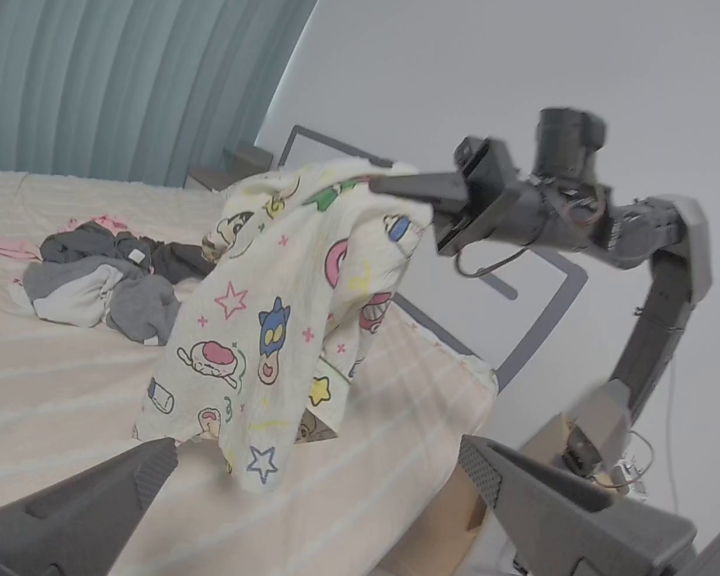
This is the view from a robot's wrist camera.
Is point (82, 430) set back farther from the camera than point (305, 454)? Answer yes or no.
no
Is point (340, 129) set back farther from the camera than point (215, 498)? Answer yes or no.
yes
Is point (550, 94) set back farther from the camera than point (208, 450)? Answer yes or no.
yes
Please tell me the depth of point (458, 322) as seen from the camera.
104.8 cm
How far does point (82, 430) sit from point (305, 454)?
32.0 cm
